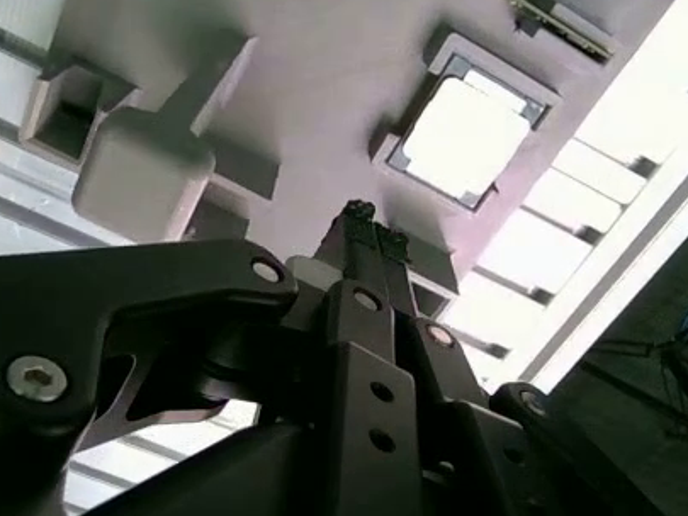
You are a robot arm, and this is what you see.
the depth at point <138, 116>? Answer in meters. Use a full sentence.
The distance between the camera and point <138, 116> comes out to 0.170 meters.
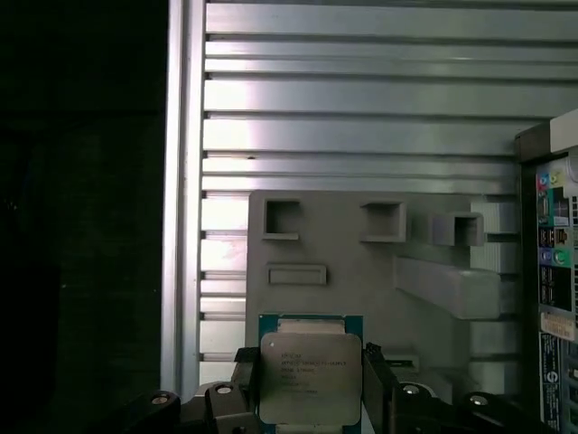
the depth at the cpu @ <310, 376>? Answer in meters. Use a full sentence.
The distance between the camera and the cpu @ <310, 376> comes out to 0.149 meters.
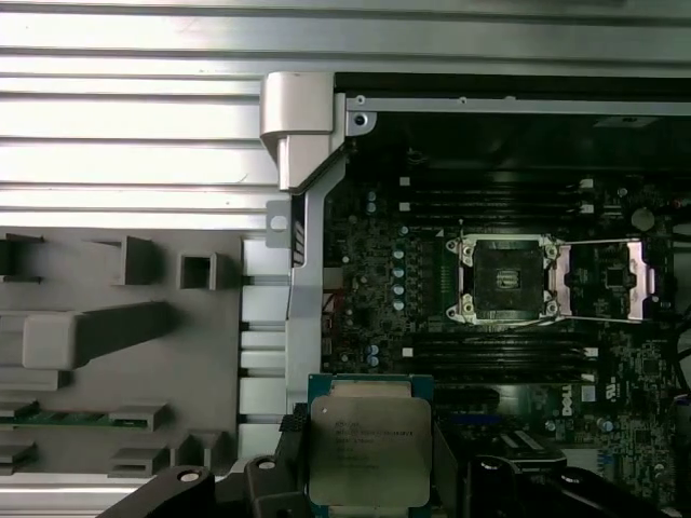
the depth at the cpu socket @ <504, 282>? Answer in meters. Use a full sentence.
The distance between the camera and the cpu socket @ <504, 282> comes out to 0.352 meters.
